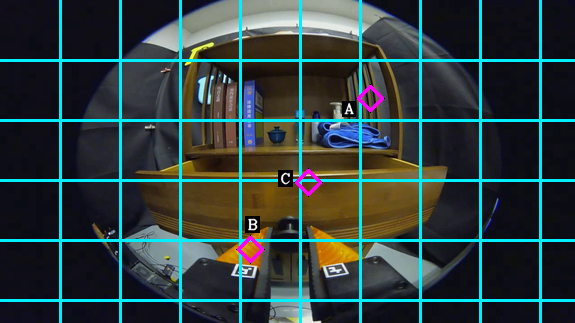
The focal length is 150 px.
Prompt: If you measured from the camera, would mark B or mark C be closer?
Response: mark B

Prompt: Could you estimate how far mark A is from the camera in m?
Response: 0.384m

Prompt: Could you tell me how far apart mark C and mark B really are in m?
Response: 0.090m

